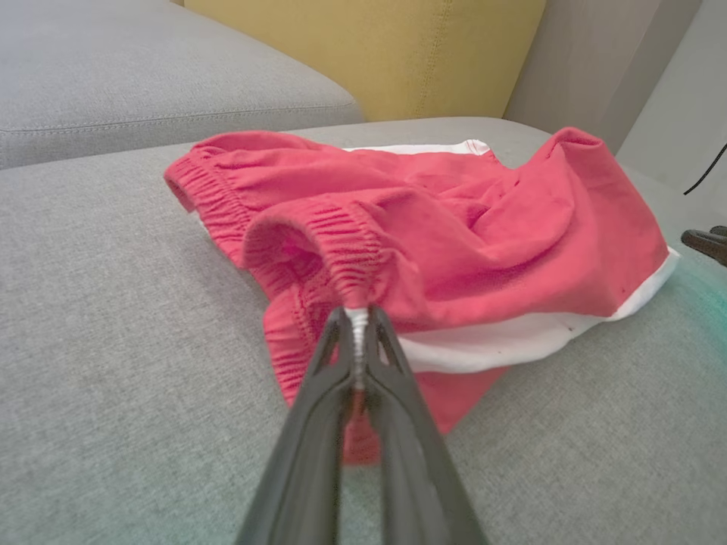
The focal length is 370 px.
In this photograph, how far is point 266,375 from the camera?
144 millimetres

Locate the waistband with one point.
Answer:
(326, 226)

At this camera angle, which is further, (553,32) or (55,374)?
(553,32)

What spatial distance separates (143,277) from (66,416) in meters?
0.07

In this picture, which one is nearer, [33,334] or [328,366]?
[328,366]

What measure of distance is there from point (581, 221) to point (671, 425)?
109 mm

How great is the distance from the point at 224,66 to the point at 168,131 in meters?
0.18

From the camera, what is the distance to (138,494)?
4.17 inches

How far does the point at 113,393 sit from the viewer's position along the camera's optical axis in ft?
0.42

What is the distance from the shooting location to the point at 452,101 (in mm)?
688

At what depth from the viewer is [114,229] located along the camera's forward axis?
195mm

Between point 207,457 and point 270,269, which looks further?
point 270,269

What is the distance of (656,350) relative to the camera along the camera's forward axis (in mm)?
208

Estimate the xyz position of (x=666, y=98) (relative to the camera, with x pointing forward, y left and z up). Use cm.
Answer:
(82.1, -67.3, 38.8)

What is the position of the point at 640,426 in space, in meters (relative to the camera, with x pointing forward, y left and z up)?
(0.167, -0.129, -0.072)

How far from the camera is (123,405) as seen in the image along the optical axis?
12.5 centimetres

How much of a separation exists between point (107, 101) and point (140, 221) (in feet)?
1.14

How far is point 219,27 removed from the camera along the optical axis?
873 millimetres
